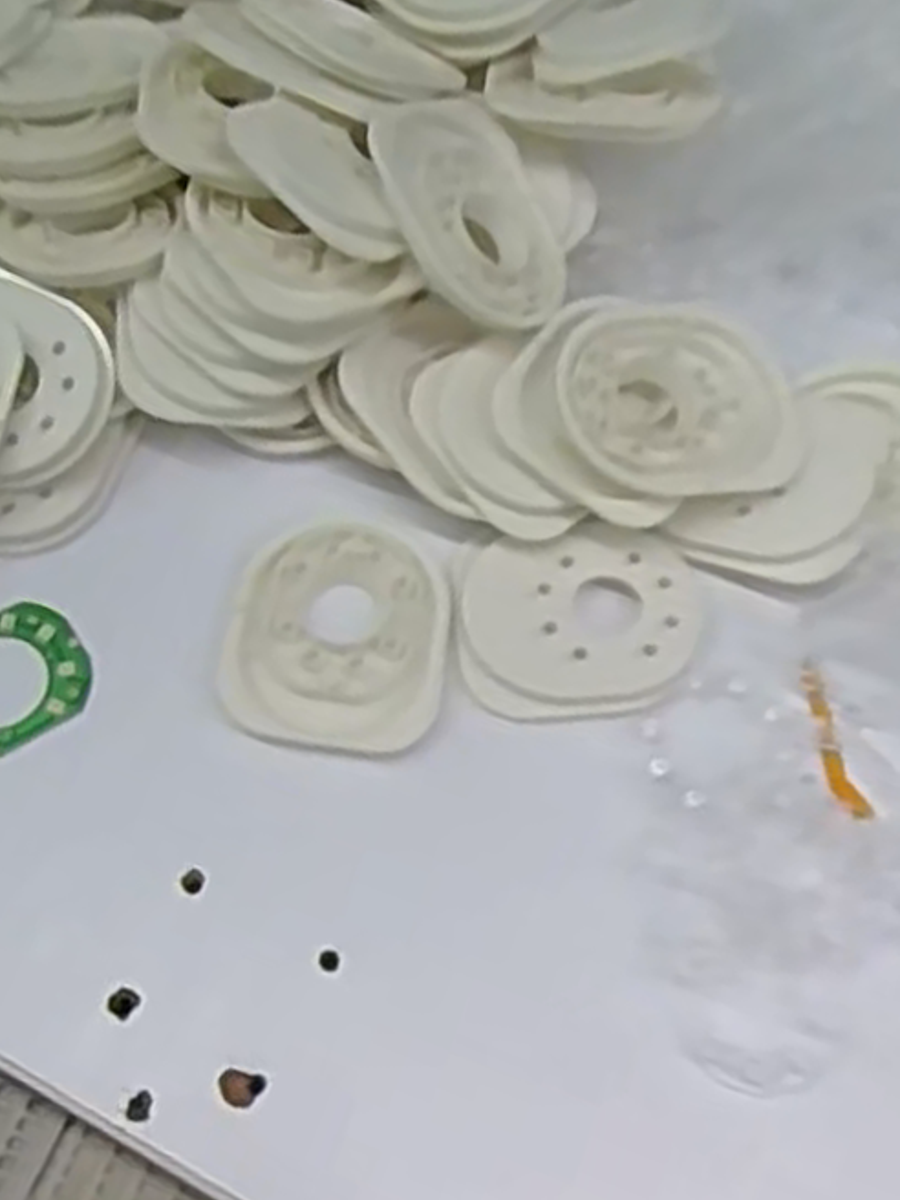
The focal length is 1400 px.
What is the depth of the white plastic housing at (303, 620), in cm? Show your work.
Edge pixels: (222, 641), (447, 641)
Real size ≈ 5.1 cm
Apparent size = 447 - 222 = 225 px
Depth = focal length · real size / apparent size = 1400 · 5.1 / 225 = 31.7 cm
